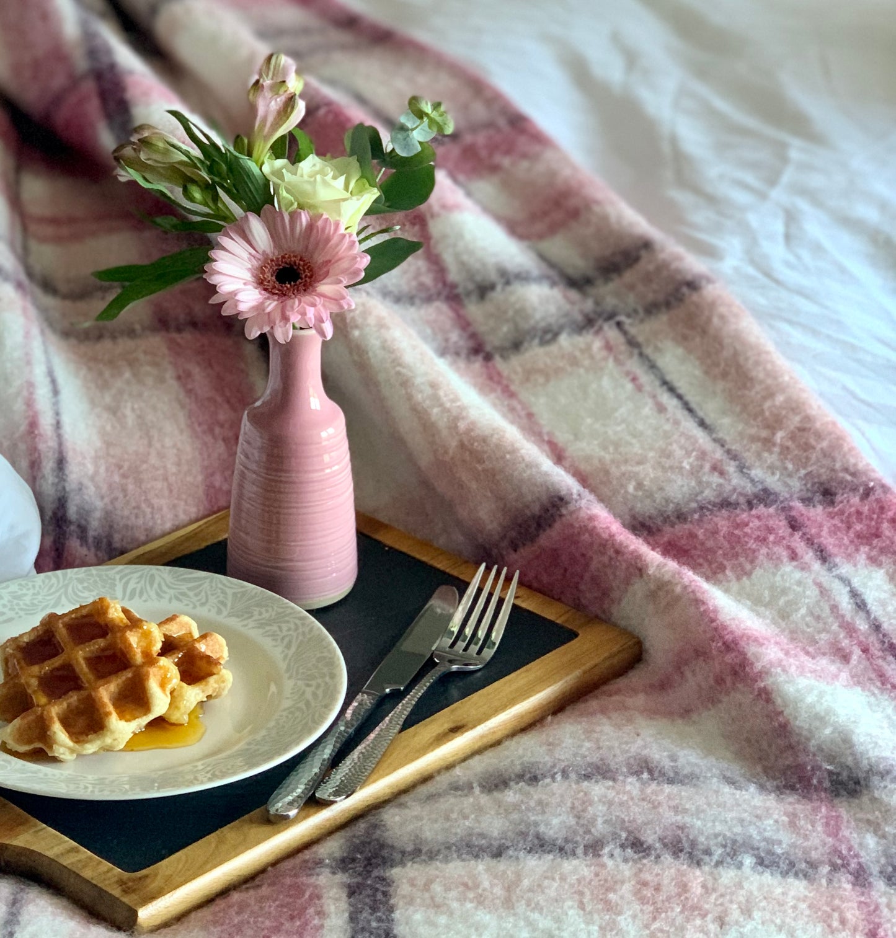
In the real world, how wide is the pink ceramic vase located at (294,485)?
Approximately 6.3 centimeters
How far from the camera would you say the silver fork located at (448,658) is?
Approximately 96.6 centimeters
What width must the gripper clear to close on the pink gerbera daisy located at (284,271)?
Approximately 7.9 centimeters
